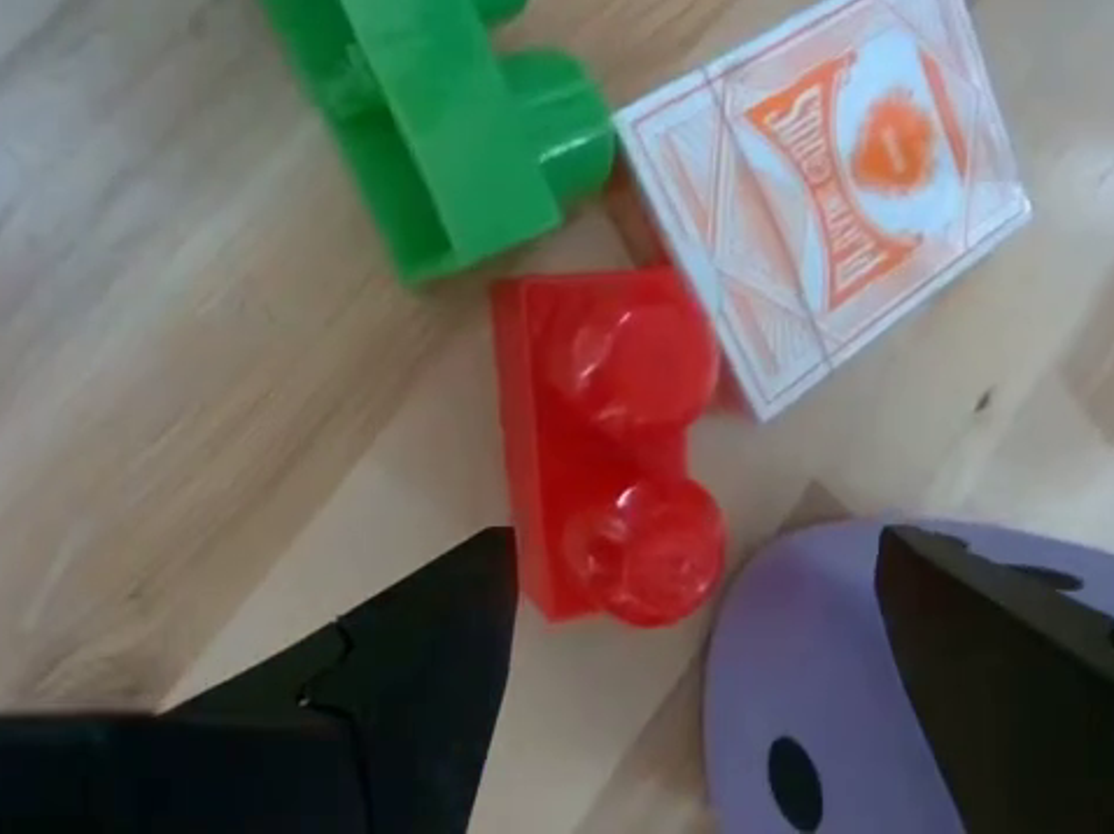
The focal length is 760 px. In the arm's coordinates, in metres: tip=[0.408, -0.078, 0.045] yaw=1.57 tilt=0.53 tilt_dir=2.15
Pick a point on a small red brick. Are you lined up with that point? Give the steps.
Small red brick: pixel (604, 448)
Going straight down, the gripper lands at: (666, 534)
Gap right in the image ≈ -0.008 m
Gap up in the image ≈ 0.014 m
Image right, in the arm's axes = (cos(yaw), sin(yaw)) = (cos(1.57), sin(1.57)) = (0.001, 1.000)
Image up, in the arm's axes = (-sin(yaw), cos(yaw)) = (-1.000, 0.001)
Move = gap right × image right + gap up × image up = -0.008 × (0.001, 1.000) + 0.014 × (-1.000, 0.001) = (-0.014, -0.008) m
Goal = tip + move = (0.408, -0.078) + (-0.014, -0.008) = (0.394, -0.086) m
Length of the move = √((-0.014)² + (-0.008)²) = 0.016 m
Lined up (within 0.02 m)? 0.016 < 0.02, so yes
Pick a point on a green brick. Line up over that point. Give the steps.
Green brick: pixel (450, 124)
Going straight down, the gripper lands at: (666, 534)
Gap right in the image ≈ -0.033 m
Gap up in the image ≈ 0.062 m
Image right, in the arm's axes = (cos(yaw), sin(yaw)) = (cos(1.57), sin(1.57)) = (0.001, 1.000)
Image up, in the arm's axes = (-sin(yaw), cos(yaw)) = (-1.000, 0.001)
Move = gap right × image right + gap up × image up = -0.033 × (0.001, 1.000) + 0.062 × (-1.000, 0.001) = (-0.062, -0.033) m
Goal = tip + move = (0.408, -0.078) + (-0.062, -0.033) = (0.346, -0.111) m
Length of the move = √((-0.062)² + (-0.033)²) = 0.070 m
Lined up already (within 0.02 m)? 0.070 ≥ 0.02, so no
